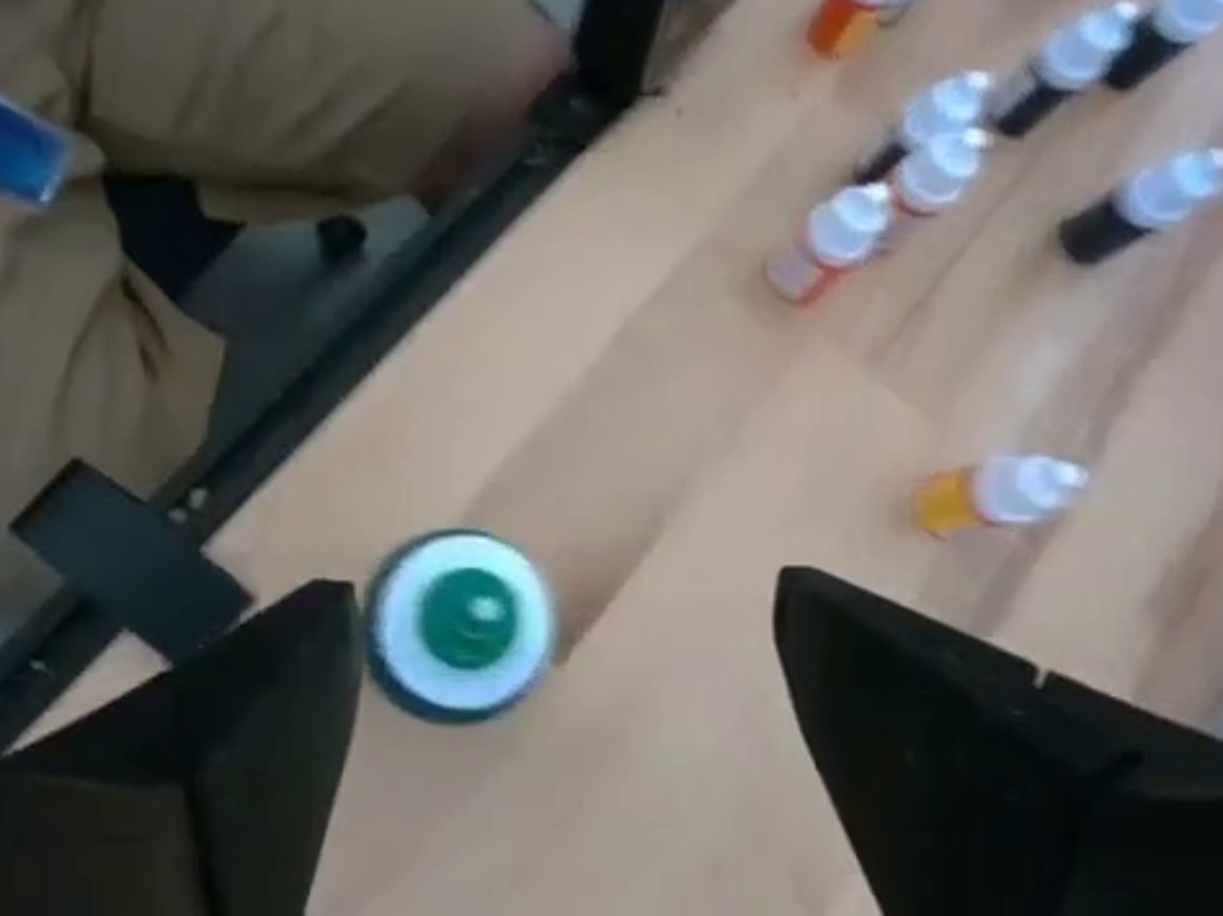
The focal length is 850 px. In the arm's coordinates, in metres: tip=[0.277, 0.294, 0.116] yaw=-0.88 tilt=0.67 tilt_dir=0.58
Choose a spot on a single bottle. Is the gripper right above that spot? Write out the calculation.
Single bottle: at (460, 623)
Where the gripper would land: (547, 617)
Offset right in the picture ≈ -0.014 m
Offset up in the picture ≈ -0.001 m
Picture right, in the arm's axes = (cos(yaw), sin(yaw)) = (cos(-0.88), sin(-0.88)) = (0.637, -0.771)
Picture up, in the arm's axes = (-sin(yaw), cos(yaw)) = (0.771, 0.637)
Move = offset right · picture right + offset up · picture up = -0.014 · (0.637, -0.771) + (-0.001) · (0.771, 0.637) = (-0.010, 0.010) m
Target = tip + move = (0.277, 0.294) + (-0.010, 0.010) = (0.267, 0.304) m
Distance to move = √((-0.010)² + 0.010²) = 0.014 m
Lined up (within 0.02 m)? 0.014 < 0.02, so yes
